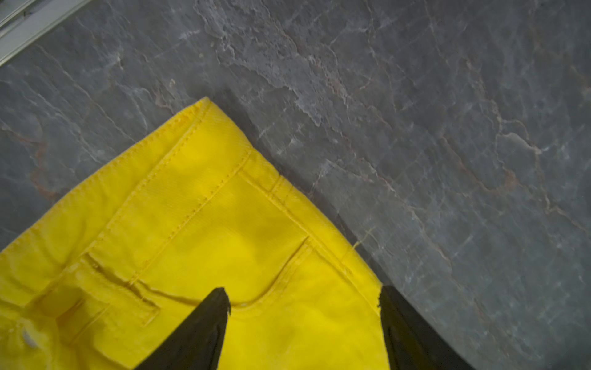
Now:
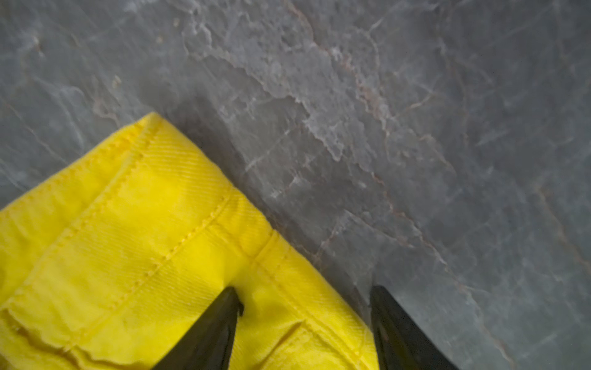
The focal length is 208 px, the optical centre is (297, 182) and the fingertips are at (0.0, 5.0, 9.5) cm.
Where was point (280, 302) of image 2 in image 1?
[290, 223]
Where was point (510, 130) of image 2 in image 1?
[419, 99]
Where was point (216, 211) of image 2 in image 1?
[243, 162]
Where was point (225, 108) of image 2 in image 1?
[244, 96]
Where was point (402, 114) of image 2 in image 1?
[355, 93]
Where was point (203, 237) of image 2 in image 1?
[234, 180]
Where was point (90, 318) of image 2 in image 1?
[152, 249]
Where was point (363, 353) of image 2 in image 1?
[347, 261]
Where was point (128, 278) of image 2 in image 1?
[183, 212]
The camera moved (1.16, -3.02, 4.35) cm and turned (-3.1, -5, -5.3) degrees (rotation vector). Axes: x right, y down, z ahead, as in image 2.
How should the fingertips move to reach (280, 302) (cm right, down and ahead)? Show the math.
In image 1: (290, 223)
Lens distortion: small
Without the rotation = (290, 223) rotated by (3.1, 5, 5.3) degrees = (305, 211)
Parallax in y = 211 - 302 = -91 px
Pixels from centre = 211 - 182 = 29 px
Depth = (focal length · move down - pixels from centre · move ahead) / parallax = (208 · (-3.02) - 29 · 4.35) / (-91) = (-628.16 - 126.15) / (-91) = -754.31 / (-91) = 8.3 cm
Right of the camera ≈ -0.7 cm
Down from the camera ≈ 4.5 cm
Offset = (right, down, depth) - fingertips = (-0.7, 4.5, 8.3) - (0.0, 5.0, 9.5) = (-0.7, -0.5, -1.2) cm
Between the fingers? maybe
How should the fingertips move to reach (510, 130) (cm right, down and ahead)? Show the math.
In image 1: (419, 99)
Lens distortion: small
Without the rotation = (419, 99) rotated by (3.1, 5, 5.3) degrees = (457, 94)
Parallax in x = 457 - 510 = -53 px
Pixels from centre = 457 - 297 = 160 px
Depth = (focal length · move right - pixels from centre · move ahead) / parallax = (208 · 1.16 - 160 · 4.35) / (-53) = (241.28 - 696) / (-53) = -454.72 / (-53) = 8.6 cm
Right of the camera ≈ 8.9 cm
Down from the camera ≈ -2.0 cm
Offset = (right, down, depth) - fingertips = (8.9, -2.0, 8.6) - (0.0, 5.0, 9.5) = (8.9, -7.0, -0.9) cm
Between the fingers? no
